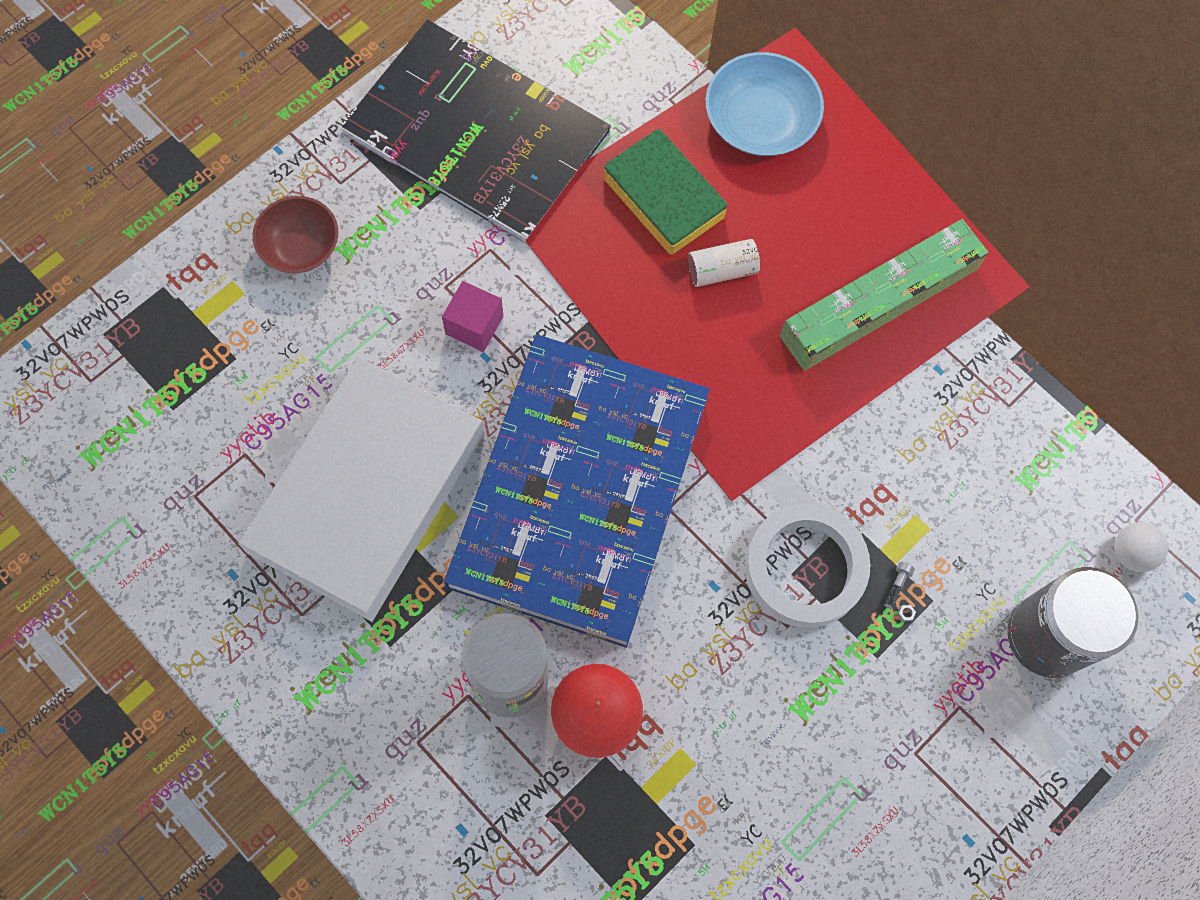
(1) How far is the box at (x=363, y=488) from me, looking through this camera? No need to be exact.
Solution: Close to 4 feet.
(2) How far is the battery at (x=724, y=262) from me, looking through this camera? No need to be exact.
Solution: Close to 4 feet.
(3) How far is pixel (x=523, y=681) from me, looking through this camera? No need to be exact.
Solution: Close to 3 feet.
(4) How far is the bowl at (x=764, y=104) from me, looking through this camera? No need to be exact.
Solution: Close to 4 feet.
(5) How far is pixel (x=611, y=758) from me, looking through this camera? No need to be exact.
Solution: Close to 4 feet.
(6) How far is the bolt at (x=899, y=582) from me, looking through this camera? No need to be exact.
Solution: Close to 4 feet.
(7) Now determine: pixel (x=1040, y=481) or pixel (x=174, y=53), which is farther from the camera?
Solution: Pixel (x=174, y=53) is further.
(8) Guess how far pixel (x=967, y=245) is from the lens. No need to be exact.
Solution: That's 4 feet.
